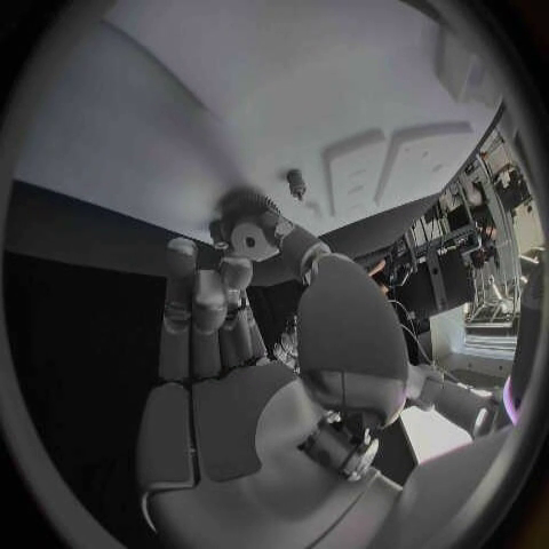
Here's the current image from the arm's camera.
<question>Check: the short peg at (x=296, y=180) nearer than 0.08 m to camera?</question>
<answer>no</answer>
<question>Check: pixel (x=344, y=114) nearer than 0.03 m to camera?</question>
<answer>no</answer>
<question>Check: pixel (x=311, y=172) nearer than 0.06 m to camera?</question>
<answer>no</answer>
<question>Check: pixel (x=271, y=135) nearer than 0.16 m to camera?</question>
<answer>yes</answer>
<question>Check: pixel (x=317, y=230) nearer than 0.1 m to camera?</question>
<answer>no</answer>
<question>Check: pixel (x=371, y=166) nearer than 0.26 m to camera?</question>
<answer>yes</answer>
